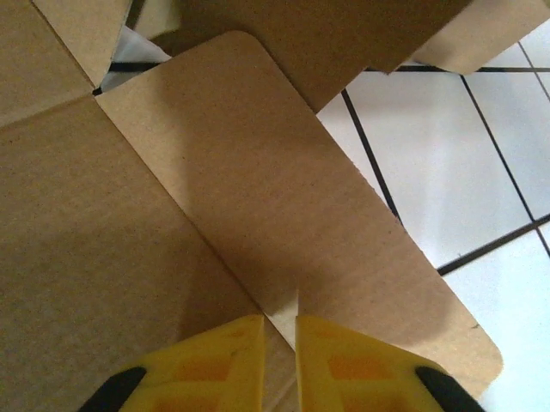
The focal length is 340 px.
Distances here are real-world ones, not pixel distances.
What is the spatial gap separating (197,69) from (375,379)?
0.094 meters

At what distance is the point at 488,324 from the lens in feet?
0.475

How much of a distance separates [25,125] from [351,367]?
10.1 cm

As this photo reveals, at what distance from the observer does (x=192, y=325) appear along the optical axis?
0.092 metres

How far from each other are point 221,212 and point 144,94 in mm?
42

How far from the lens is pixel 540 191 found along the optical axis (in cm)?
20.0

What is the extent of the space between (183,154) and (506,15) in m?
0.166

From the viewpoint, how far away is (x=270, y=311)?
0.330ft

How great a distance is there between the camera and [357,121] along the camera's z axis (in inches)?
5.87

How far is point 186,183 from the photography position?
0.100 meters

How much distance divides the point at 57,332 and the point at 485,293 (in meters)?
0.162

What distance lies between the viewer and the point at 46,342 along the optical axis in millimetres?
78

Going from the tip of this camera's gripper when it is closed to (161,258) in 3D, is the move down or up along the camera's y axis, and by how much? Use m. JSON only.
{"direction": "up", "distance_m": 0.020}

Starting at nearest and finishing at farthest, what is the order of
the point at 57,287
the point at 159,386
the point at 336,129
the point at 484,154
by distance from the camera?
the point at 159,386, the point at 57,287, the point at 336,129, the point at 484,154

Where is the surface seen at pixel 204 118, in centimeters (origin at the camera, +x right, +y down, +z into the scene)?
(-2.1, -2.7, 10.2)

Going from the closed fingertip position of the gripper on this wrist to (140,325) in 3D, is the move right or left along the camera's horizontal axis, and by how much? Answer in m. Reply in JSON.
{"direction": "left", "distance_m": 0.035}

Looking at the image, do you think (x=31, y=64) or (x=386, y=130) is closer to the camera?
(x=31, y=64)

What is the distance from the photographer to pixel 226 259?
100 millimetres

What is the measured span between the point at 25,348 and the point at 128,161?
0.171ft

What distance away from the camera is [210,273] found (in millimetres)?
98

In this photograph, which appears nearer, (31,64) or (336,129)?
(31,64)

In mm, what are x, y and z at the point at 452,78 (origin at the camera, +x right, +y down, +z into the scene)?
(105, -76, 197)

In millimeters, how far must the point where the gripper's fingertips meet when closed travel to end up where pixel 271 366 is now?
12

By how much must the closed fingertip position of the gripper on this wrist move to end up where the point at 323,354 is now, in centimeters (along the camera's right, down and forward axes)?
(0.9, -0.4, -2.4)

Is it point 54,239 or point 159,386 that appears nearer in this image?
point 159,386

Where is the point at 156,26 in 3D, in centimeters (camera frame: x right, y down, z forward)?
(-3.8, -6.0, 11.1)

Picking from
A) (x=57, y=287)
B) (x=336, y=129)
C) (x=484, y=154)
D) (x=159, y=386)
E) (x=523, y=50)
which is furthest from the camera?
(x=523, y=50)
